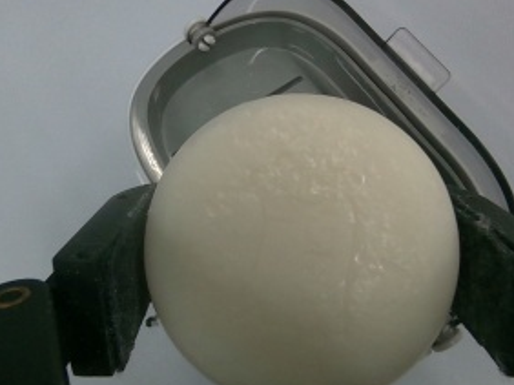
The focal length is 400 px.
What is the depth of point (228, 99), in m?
0.160
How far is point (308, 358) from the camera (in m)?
0.072
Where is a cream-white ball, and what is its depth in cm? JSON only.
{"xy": [301, 241], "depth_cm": 7.4}
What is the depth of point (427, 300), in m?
0.075
